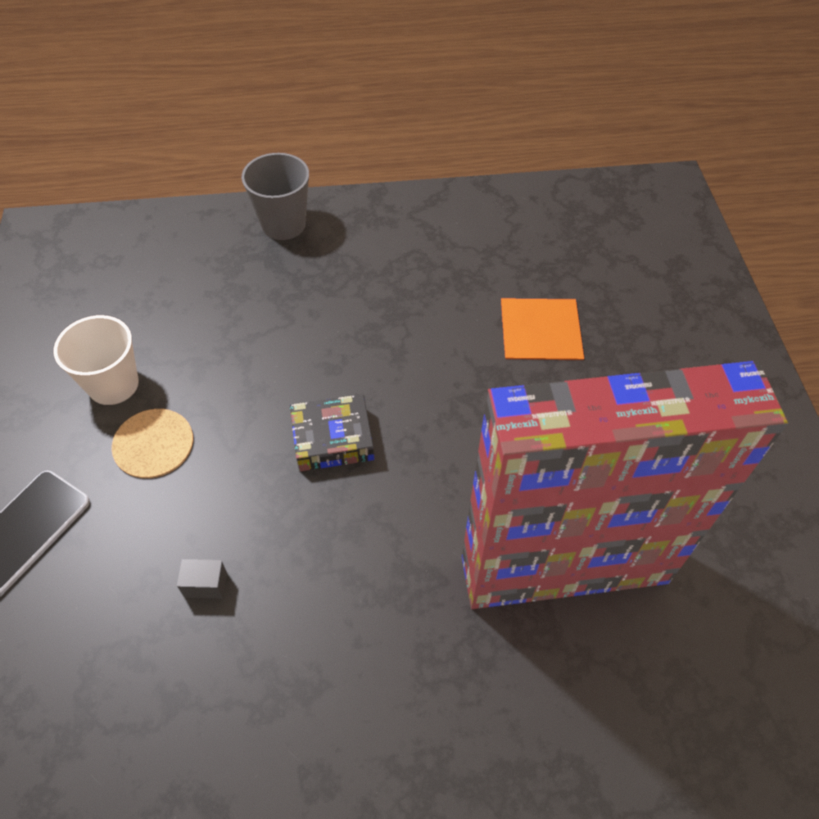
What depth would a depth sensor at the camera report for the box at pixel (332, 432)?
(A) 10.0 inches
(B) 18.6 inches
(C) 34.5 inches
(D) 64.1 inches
(C)
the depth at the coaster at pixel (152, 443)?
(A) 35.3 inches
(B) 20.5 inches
(A)
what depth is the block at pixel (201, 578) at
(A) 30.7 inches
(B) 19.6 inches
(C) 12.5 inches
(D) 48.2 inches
(A)
